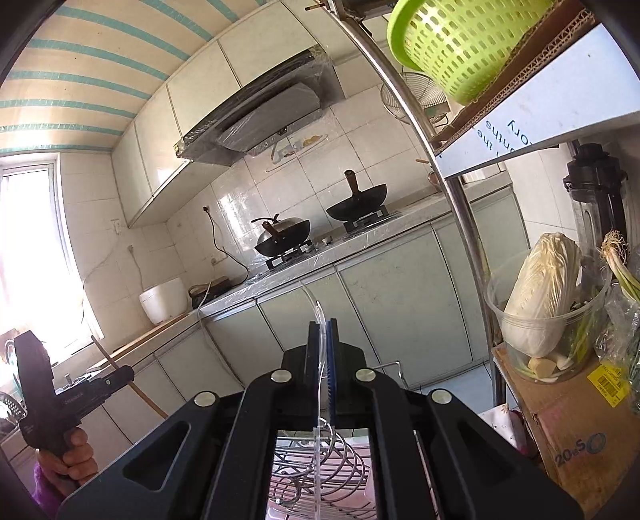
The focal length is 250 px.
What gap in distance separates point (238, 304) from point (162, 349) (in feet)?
1.371

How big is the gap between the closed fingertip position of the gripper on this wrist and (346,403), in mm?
59

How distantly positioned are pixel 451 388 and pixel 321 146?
1452mm

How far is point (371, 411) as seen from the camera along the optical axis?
6.6 cm

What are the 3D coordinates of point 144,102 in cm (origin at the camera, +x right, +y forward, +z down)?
(-123.7, 108.2, -112.5)

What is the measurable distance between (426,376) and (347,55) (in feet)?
4.941

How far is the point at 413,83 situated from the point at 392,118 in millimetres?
970

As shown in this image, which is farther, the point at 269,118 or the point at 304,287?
the point at 269,118

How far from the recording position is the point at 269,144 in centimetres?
138.0

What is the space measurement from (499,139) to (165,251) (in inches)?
79.89

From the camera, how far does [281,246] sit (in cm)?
117.0

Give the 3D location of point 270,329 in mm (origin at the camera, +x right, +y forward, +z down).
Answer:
(-231, 1057, 289)

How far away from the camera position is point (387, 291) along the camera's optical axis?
0.895 meters

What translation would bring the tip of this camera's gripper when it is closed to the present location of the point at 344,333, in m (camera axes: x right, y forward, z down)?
(0.090, 0.849, 0.245)

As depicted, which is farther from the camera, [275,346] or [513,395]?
[275,346]

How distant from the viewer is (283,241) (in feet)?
3.753

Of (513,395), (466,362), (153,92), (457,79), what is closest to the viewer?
(457,79)

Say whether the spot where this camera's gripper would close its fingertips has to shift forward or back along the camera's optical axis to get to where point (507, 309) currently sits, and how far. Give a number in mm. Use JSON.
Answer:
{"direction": "forward", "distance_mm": 166}

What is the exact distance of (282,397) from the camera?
7.4 cm

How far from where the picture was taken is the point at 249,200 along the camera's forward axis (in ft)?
4.992

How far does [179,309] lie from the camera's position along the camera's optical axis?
124.2 cm

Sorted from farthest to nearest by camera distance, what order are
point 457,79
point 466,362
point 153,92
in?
point 153,92
point 466,362
point 457,79

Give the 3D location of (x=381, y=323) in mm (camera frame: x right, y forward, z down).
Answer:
(230, 930, 229)

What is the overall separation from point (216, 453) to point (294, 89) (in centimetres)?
128.5

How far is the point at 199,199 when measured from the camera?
63.02 inches

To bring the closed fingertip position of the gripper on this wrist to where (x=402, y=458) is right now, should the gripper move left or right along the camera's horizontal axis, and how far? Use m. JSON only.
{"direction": "right", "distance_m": 0.018}

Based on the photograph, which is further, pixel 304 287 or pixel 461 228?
pixel 304 287
